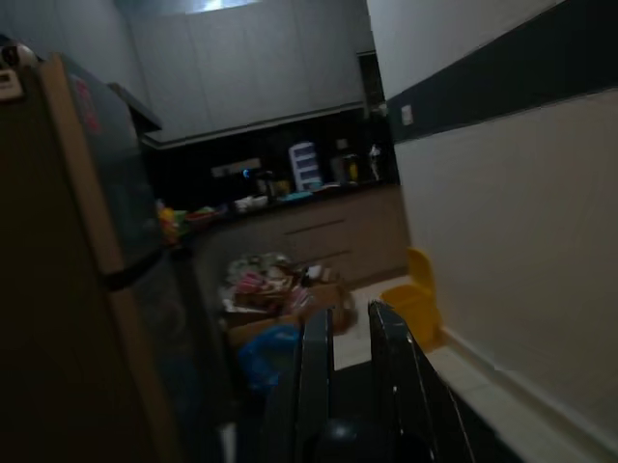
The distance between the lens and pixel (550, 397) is 1.195 m.
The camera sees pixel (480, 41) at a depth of 1.143 m.
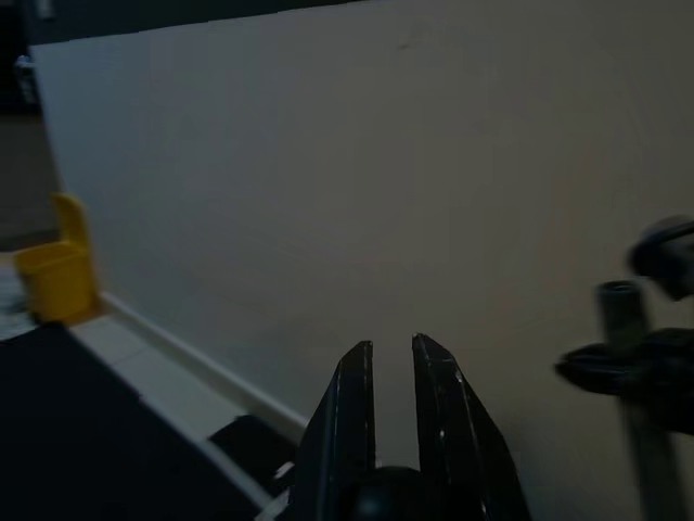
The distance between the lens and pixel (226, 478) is 1.010 m.
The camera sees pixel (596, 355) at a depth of 0.292 m.
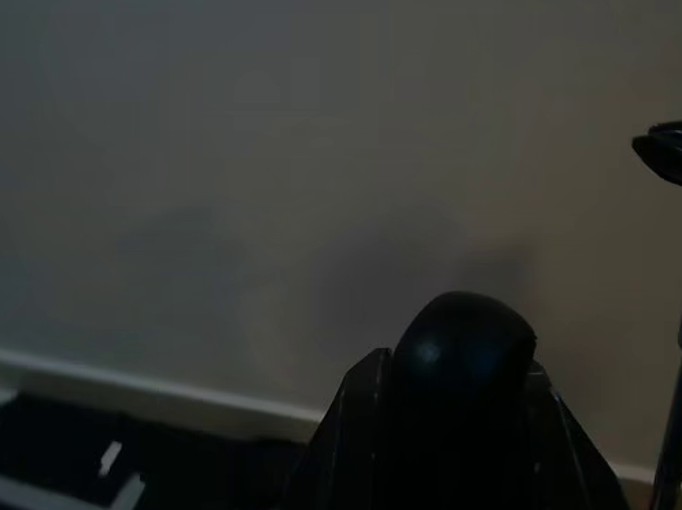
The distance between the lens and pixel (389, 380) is 0.086 m.
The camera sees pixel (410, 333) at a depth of 0.089 m.
